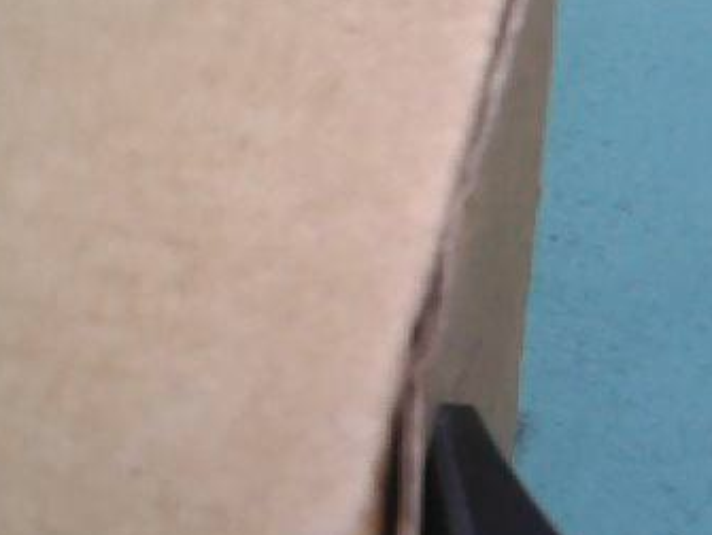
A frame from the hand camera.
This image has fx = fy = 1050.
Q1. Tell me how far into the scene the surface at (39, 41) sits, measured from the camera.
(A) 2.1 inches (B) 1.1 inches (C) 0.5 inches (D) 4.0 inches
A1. (D) 4.0 inches

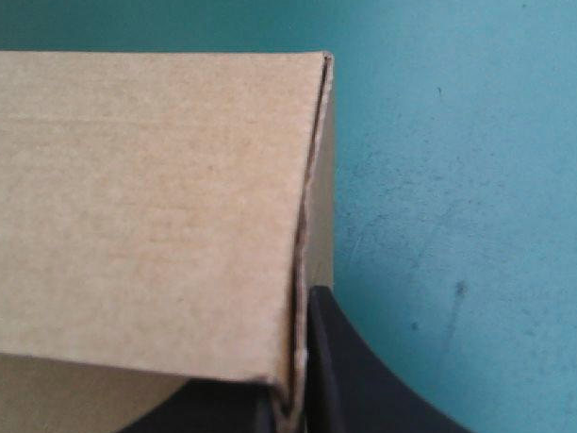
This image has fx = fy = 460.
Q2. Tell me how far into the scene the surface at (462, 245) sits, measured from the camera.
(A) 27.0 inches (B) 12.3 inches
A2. (B) 12.3 inches

